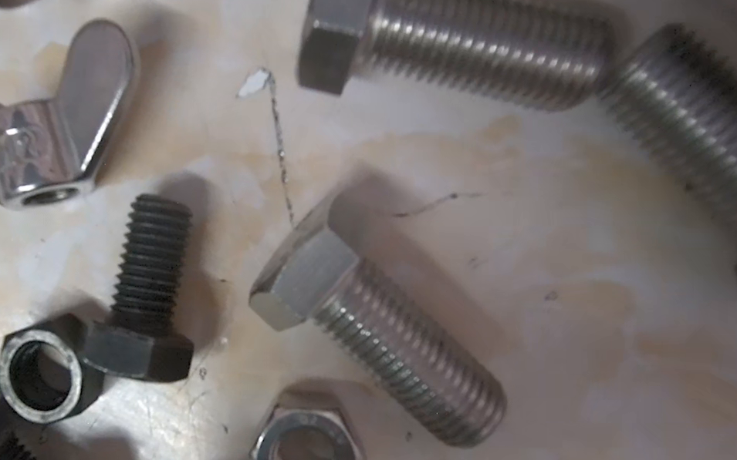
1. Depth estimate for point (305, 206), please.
112 millimeters
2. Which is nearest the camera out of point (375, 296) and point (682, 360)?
point (375, 296)
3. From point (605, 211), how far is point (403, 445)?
59 millimeters
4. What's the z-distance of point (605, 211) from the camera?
118 millimeters
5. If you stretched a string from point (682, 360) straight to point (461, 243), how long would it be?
47 millimeters
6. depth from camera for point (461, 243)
116 millimeters
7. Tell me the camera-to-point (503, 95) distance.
107 millimeters
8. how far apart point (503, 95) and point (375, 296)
40 millimeters
